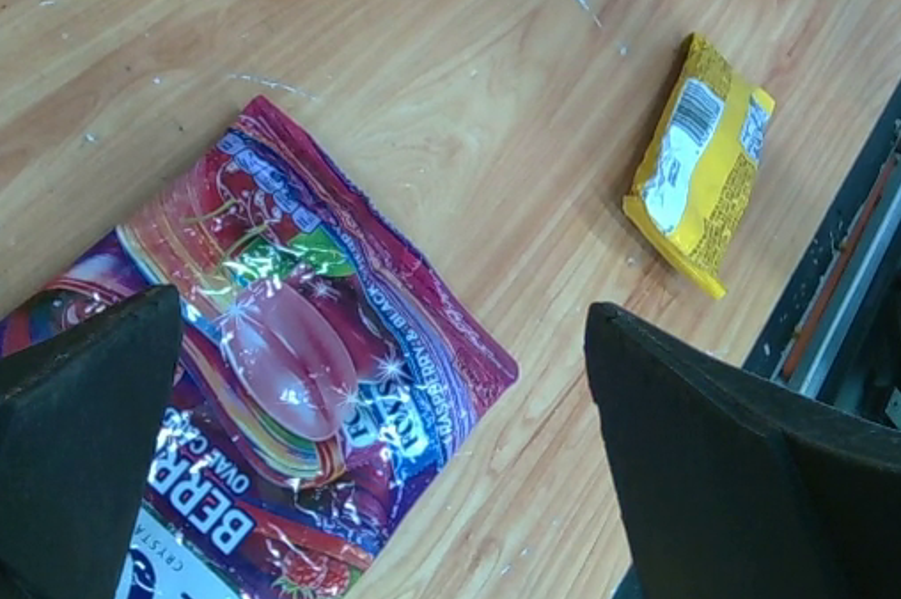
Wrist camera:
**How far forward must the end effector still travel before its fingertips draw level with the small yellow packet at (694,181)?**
That'd be 129 millimeters.

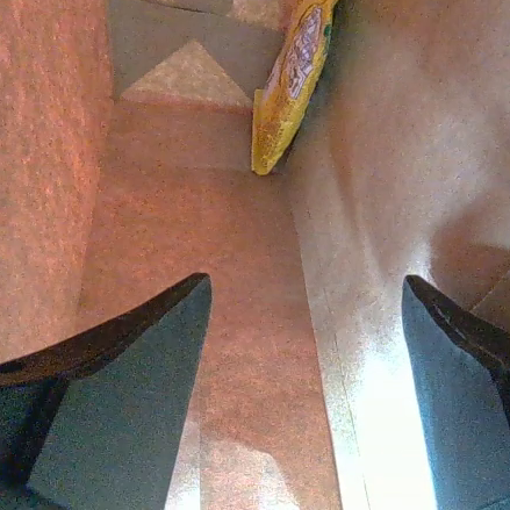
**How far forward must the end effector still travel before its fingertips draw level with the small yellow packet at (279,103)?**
That'd be 139 millimeters.

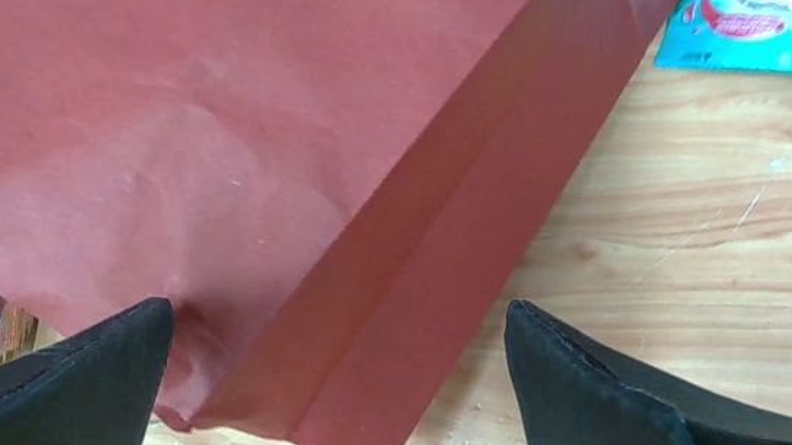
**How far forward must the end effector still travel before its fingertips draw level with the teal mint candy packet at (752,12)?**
That'd be 140 millimeters.

